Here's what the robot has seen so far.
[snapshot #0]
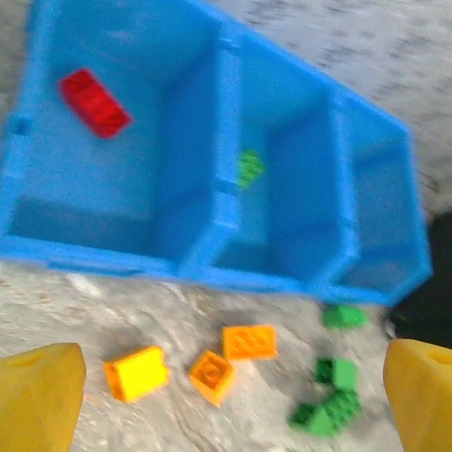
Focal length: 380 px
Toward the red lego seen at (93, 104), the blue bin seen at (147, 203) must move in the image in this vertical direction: up.
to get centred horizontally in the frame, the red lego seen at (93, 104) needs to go right.
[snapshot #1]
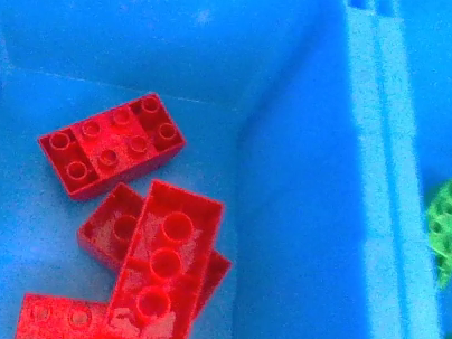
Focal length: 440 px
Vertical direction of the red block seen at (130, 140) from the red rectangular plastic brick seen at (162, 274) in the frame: up
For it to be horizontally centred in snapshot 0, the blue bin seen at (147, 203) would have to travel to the right.
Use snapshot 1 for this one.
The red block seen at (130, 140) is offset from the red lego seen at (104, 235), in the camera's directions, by 1.1 centimeters to the right, 4.4 centimeters up and 0.4 centimeters forward.
